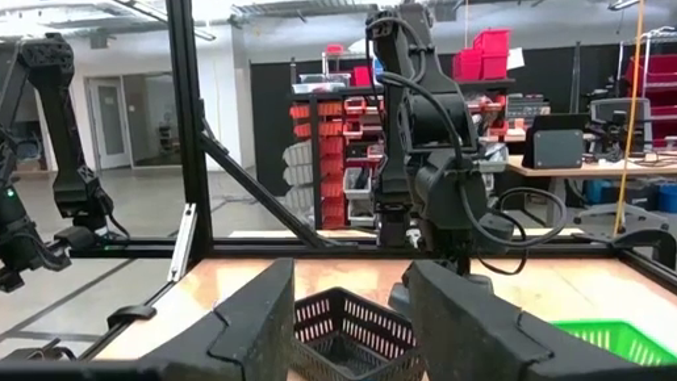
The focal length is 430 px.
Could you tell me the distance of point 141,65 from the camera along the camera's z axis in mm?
4589

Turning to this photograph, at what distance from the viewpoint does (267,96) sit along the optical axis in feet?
13.180

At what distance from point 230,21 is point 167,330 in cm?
469.2

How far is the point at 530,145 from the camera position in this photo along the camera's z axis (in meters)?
2.153

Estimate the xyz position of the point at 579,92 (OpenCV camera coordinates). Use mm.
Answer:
(2290, -933, 4253)

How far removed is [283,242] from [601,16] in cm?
496.5

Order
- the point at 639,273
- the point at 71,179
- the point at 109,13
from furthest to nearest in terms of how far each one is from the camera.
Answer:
the point at 109,13 → the point at 71,179 → the point at 639,273

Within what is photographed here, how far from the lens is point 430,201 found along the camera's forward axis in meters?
0.436

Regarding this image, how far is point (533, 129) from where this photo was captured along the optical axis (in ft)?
6.953

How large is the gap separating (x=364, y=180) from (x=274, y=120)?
203.9 cm

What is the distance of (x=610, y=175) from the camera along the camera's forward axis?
6.855ft

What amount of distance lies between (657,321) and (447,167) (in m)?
0.314

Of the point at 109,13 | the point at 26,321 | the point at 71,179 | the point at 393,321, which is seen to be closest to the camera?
the point at 393,321

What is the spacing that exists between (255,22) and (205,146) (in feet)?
14.271

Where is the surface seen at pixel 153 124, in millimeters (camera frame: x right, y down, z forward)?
(-2078, -744, 4653)

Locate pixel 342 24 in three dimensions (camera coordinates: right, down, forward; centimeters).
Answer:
(3.5, -178.4, 464.0)

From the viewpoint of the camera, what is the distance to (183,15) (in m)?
0.706

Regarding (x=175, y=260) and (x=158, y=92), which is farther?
(x=158, y=92)

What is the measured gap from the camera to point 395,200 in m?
0.729

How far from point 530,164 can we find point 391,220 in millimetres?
1674

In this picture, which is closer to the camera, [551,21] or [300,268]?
[300,268]

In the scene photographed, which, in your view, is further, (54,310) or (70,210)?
(54,310)

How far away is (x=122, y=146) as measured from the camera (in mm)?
4622
